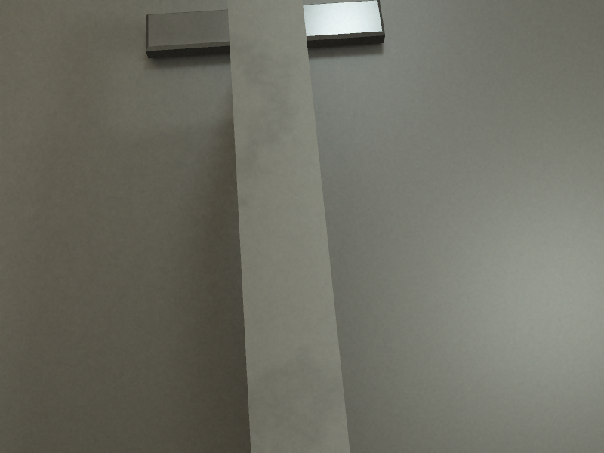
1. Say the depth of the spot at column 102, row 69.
44.6 cm, roughly.
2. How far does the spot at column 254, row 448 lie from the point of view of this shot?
Somewhere near 19.0 cm.
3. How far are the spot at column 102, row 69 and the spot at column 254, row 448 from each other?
32.9 cm or so.
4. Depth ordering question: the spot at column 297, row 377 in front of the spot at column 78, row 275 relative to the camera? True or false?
true
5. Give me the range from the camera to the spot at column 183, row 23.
Roughly 44.5 cm from the viewpoint.
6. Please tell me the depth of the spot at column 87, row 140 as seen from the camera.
Somewhere near 42.5 cm.
